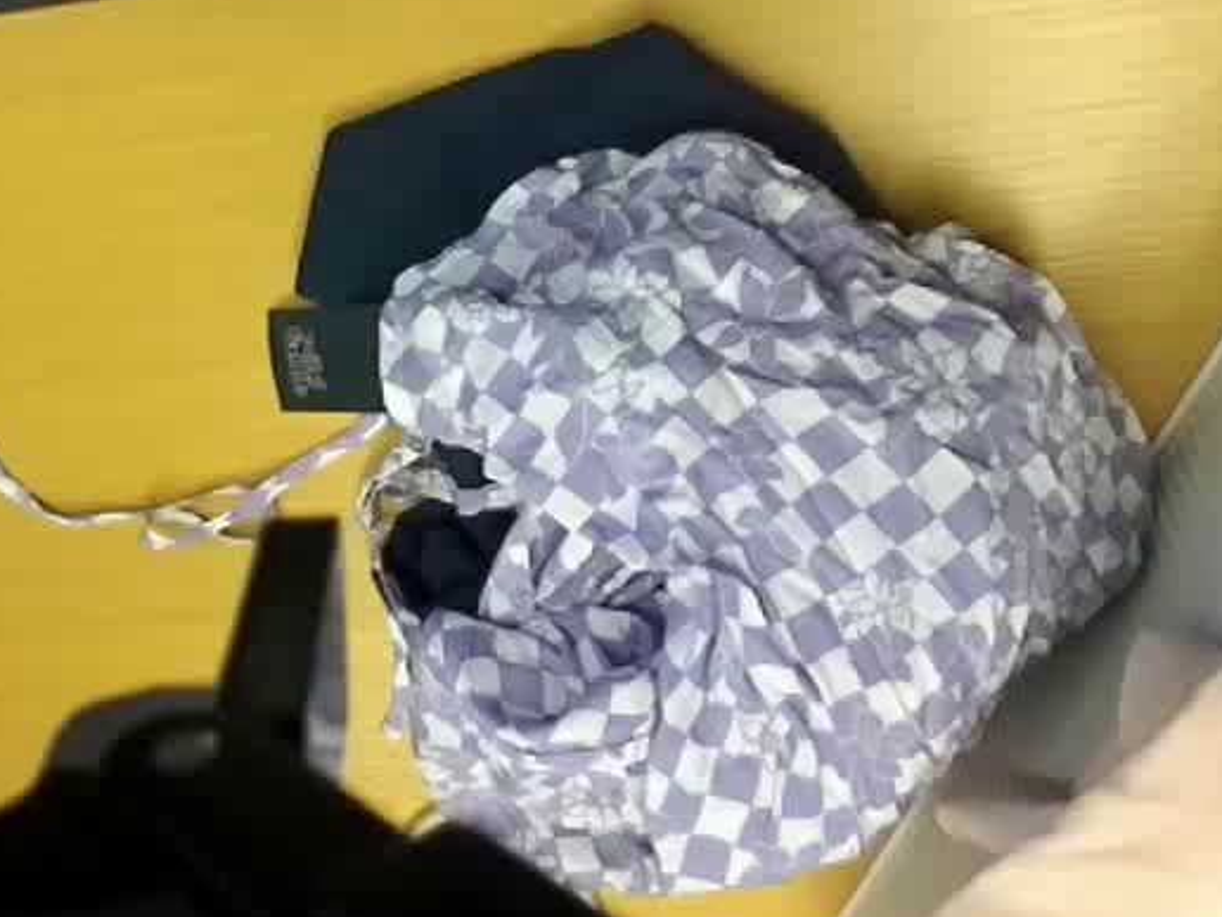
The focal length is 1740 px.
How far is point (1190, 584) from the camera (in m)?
0.568
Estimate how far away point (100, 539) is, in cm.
70.4
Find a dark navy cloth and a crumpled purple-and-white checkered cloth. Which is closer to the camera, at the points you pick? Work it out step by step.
Dark navy cloth: at (491, 140), depth ≈ 60.2 cm
Crumpled purple-and-white checkered cloth: at (775, 467), depth ≈ 53.8 cm
Compare the depths: 53.8 < 60.2
Closer: crumpled purple-and-white checkered cloth
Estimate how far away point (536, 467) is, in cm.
55.1
